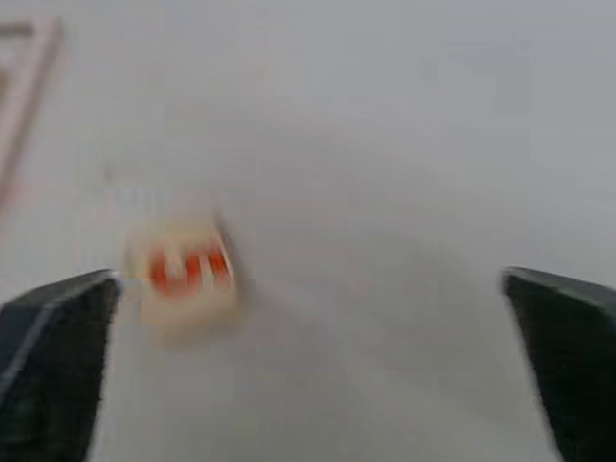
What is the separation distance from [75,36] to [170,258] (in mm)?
127

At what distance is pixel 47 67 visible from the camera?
8.33 inches

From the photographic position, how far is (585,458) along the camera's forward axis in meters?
0.08

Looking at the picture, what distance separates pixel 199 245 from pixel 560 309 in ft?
0.32

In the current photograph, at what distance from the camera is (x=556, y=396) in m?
0.09

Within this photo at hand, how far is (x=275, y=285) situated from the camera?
15.1 centimetres

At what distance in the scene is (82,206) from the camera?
168mm

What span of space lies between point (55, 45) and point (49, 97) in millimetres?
34

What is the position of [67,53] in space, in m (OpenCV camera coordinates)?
(-0.096, -0.071, 0.217)

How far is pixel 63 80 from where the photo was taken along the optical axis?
0.21 meters

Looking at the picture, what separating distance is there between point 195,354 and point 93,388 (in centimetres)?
5.5

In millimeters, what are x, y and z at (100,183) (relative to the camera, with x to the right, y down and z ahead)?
(-66, -15, 174)

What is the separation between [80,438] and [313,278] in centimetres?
8.5

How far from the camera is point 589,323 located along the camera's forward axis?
7.8 centimetres

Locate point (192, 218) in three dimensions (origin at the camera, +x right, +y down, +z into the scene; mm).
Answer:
(-35, -4, 165)

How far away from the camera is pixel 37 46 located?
217 mm

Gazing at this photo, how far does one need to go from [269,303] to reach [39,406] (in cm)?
8.7

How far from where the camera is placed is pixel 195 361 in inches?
5.34
